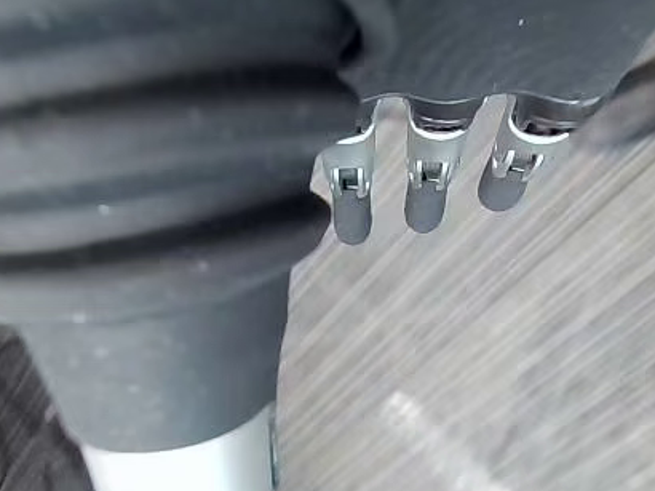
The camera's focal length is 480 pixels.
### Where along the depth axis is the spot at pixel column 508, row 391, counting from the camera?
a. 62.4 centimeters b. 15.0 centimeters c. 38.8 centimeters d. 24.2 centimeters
a. 62.4 centimeters

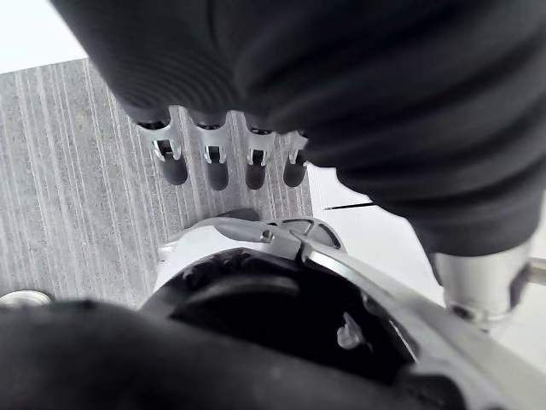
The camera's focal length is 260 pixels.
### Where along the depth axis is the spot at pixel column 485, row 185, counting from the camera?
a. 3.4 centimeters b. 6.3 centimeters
b. 6.3 centimeters

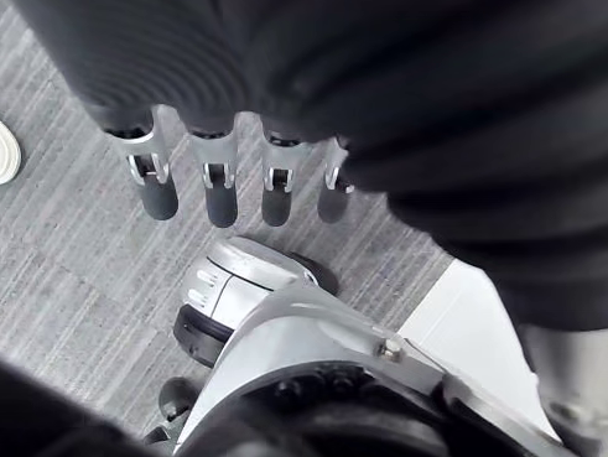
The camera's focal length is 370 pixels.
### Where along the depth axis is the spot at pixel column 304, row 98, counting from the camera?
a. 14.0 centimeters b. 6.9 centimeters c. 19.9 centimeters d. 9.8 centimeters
b. 6.9 centimeters

